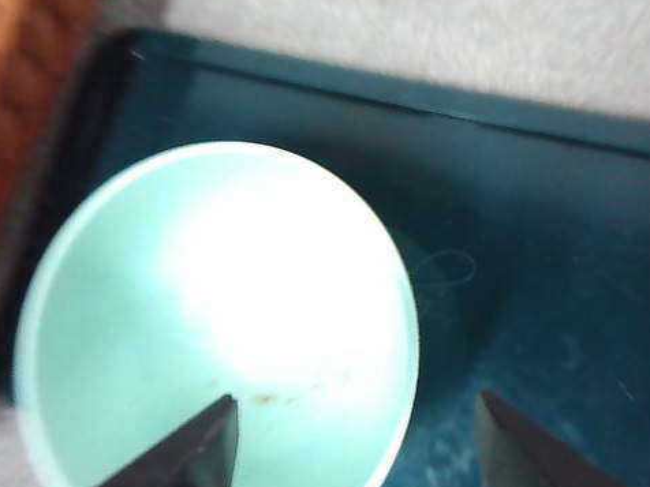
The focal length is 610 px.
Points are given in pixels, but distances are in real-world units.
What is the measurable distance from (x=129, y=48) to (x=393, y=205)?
0.134 metres

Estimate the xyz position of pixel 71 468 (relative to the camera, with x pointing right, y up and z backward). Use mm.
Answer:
(-74, -66, -183)

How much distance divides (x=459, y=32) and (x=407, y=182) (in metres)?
0.060

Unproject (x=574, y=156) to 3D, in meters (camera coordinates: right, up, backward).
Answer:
(0.085, 0.030, -0.208)

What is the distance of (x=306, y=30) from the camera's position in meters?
0.249

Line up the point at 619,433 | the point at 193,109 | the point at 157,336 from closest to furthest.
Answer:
the point at 619,433 < the point at 157,336 < the point at 193,109

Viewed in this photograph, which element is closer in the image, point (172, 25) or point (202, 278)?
point (202, 278)

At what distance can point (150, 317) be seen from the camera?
220mm

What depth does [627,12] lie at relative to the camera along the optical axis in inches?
8.46

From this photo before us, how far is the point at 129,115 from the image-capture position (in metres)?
0.263

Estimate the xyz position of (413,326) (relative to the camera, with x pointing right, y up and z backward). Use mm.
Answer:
(22, -21, -156)

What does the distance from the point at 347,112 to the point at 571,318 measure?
110 millimetres

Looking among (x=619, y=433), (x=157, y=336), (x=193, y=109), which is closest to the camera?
(x=619, y=433)

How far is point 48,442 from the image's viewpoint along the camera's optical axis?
0.183 m

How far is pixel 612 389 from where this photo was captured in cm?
19.2

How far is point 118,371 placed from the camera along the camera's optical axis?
208 millimetres

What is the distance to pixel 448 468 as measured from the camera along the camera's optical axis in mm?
202

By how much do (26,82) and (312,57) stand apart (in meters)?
0.111

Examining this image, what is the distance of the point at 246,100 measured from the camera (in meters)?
0.248

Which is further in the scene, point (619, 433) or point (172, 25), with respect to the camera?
point (172, 25)

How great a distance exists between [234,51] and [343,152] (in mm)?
62

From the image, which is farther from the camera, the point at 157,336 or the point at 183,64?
the point at 183,64

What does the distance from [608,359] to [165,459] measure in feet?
0.501
